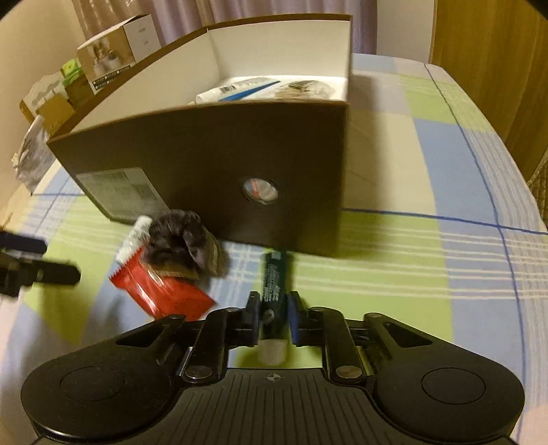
The image puts the surface at (106, 53) at a depth of 31.6 cm.
Measured from the camera, the dark green tube at (275, 291) is 13.8 cm away.
A straight line from the surface at (99, 325) to the dark green tube at (275, 291) would be 16.1 cm long.
The surface at (362, 315) is at a depth of 15.7 cm.
